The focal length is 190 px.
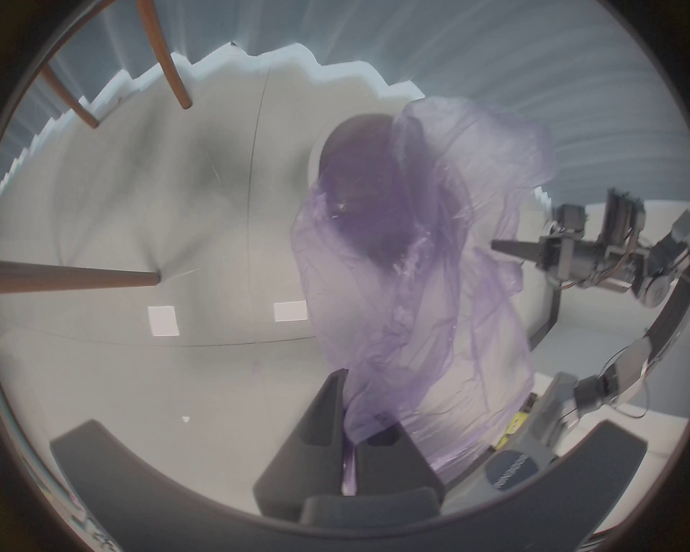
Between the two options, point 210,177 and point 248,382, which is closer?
point 210,177

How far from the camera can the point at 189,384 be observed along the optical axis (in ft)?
1.057

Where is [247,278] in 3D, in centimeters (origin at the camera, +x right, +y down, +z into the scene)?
(-20.3, 0.7, 36.2)

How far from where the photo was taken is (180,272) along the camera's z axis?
1.016 ft

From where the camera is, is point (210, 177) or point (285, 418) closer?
point (210, 177)

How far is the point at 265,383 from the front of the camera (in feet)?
1.267

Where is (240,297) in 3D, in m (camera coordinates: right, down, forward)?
(-0.217, 0.045, 0.360)

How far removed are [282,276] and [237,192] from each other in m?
0.203

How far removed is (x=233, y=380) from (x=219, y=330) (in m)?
0.125

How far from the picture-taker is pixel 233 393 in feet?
1.181

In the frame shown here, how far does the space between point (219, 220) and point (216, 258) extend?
0.078 m

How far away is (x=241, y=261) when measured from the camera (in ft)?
1.166

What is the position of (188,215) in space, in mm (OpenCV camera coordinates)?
(-323, -124, 306)

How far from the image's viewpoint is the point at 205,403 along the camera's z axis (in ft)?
1.098

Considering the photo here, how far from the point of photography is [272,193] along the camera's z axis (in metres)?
0.364

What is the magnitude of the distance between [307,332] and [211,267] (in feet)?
0.832

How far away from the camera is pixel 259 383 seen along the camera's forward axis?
1.252 feet

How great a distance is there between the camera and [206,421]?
33.3 centimetres

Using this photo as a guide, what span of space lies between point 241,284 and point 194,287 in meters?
0.104

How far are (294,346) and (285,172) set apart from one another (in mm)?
393

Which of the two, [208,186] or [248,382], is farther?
[248,382]
